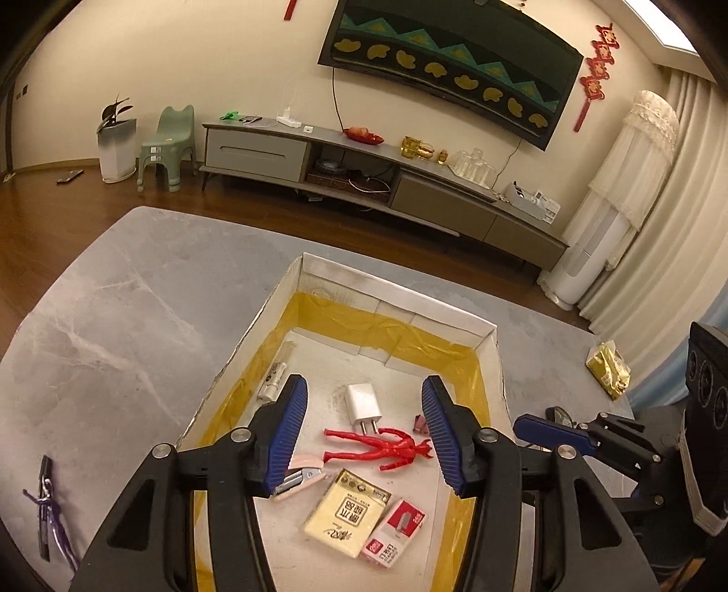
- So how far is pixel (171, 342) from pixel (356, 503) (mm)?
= 278
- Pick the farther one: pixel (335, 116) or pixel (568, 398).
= pixel (335, 116)
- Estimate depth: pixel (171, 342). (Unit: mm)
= 286
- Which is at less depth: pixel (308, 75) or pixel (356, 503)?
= pixel (356, 503)
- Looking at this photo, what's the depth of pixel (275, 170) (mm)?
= 1320
